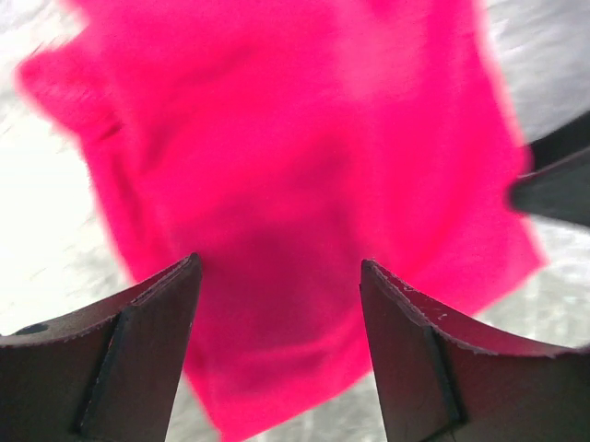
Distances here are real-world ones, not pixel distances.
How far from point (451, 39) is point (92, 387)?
0.752ft

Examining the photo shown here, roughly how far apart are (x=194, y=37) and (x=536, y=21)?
0.785 ft

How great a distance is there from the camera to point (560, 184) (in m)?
0.16

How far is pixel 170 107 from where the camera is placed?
0.16 metres

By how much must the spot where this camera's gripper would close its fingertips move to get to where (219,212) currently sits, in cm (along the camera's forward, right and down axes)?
(2.3, -2.9, -2.3)

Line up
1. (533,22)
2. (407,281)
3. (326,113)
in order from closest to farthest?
1. (326,113)
2. (407,281)
3. (533,22)

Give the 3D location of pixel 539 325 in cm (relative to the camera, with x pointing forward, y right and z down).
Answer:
(27.2, 18.8, 7.8)

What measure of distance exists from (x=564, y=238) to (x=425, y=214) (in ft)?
0.51

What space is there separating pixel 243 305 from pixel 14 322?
10.0 cm

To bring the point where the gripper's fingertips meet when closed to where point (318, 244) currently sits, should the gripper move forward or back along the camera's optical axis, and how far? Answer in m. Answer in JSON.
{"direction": "forward", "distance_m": 0.038}

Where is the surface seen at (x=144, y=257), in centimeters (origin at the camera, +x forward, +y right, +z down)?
(16.5, -6.9, 1.6)

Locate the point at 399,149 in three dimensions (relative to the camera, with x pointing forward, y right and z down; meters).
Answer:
(0.197, 0.058, -0.040)

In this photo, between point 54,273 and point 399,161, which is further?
point 399,161

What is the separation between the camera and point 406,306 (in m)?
0.09

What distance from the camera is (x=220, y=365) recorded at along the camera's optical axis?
0.18 metres

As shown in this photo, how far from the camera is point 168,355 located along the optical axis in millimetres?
114

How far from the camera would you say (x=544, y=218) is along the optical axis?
0.17 m

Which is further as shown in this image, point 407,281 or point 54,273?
point 407,281

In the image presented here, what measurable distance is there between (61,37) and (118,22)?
0.03 meters

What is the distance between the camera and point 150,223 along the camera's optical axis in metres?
0.16

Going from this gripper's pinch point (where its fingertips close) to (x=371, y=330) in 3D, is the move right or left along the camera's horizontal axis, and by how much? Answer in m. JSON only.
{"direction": "right", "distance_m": 0.034}

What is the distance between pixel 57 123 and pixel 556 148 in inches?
10.29

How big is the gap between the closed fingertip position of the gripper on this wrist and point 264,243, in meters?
0.03

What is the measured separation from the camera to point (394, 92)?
19.5 cm

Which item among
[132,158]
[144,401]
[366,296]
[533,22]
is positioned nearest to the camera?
[144,401]

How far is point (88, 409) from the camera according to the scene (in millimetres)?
71
